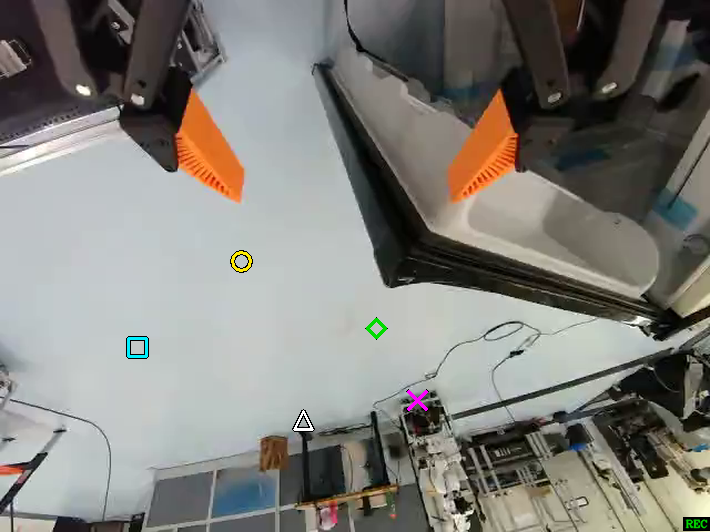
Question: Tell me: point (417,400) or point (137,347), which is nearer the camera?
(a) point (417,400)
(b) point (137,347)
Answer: b

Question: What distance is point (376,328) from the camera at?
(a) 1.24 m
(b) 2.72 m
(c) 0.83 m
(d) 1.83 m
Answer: d

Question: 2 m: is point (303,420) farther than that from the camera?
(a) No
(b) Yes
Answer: b

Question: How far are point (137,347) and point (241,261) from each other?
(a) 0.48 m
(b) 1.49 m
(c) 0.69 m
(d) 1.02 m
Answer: d

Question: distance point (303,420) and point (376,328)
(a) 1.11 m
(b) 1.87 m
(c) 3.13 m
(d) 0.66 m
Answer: b

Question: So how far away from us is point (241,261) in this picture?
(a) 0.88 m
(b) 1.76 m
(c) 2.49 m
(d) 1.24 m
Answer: d

